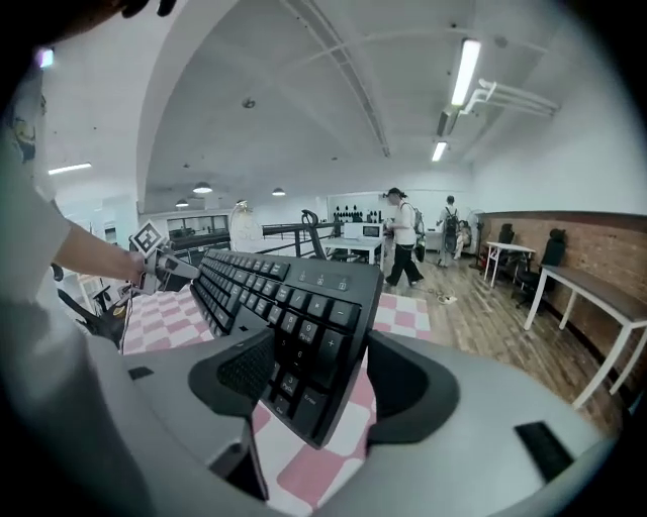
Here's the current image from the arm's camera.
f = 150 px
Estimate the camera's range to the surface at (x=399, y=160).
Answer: Approx. 484 centimetres.
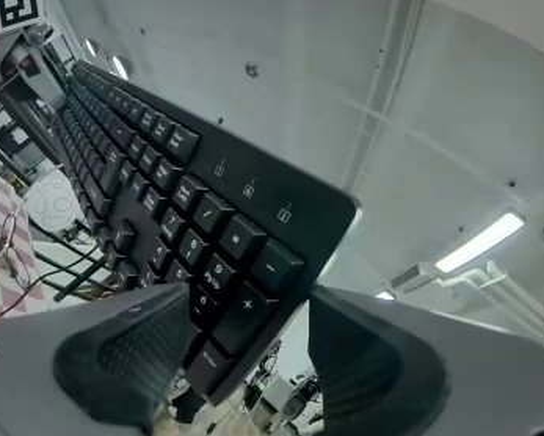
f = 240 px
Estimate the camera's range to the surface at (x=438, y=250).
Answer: Approx. 316 centimetres.
